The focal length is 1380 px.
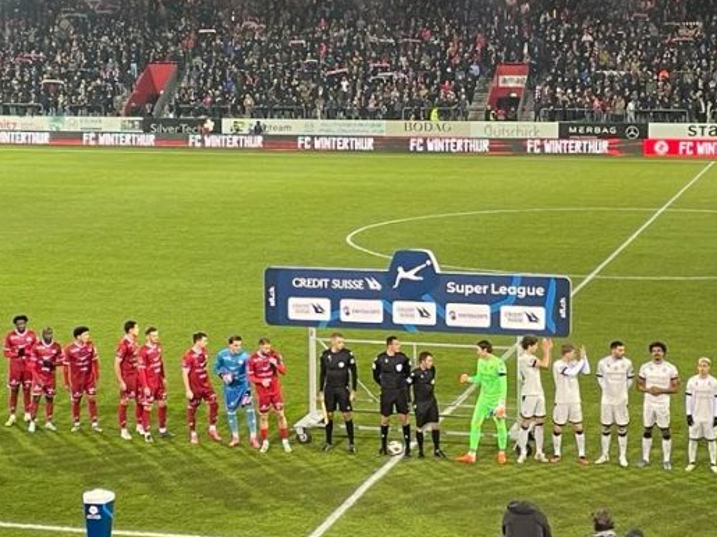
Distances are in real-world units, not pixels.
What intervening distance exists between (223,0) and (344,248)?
4393 cm

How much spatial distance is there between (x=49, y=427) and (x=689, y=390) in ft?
27.0

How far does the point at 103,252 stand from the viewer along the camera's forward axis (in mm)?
31166

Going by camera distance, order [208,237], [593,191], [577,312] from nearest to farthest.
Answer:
[577,312]
[208,237]
[593,191]

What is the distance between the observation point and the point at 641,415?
18.5 m

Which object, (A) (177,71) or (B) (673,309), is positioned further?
(A) (177,71)

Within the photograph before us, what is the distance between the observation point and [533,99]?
61.8 metres

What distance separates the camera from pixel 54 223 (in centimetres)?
3595

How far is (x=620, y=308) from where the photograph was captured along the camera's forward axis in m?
24.5

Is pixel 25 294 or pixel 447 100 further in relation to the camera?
pixel 447 100

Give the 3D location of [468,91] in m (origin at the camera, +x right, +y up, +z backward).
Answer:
(5.03, 8.11, -62.92)

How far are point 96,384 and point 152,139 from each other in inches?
1719

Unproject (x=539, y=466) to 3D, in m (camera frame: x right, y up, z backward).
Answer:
(2.12, -2.32, -16.20)

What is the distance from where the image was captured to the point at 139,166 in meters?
52.0

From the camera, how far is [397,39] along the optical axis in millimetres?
67295

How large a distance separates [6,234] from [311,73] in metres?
34.0

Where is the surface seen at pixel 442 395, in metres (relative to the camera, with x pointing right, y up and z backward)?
(1.16, -1.77, -19.26)

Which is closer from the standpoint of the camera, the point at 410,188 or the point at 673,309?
the point at 673,309

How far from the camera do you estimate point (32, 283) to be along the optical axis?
27483 mm

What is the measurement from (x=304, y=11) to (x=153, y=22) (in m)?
7.93

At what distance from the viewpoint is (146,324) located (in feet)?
77.6

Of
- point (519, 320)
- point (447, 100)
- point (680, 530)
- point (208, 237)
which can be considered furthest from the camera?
point (447, 100)

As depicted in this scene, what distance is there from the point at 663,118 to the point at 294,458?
1739 inches
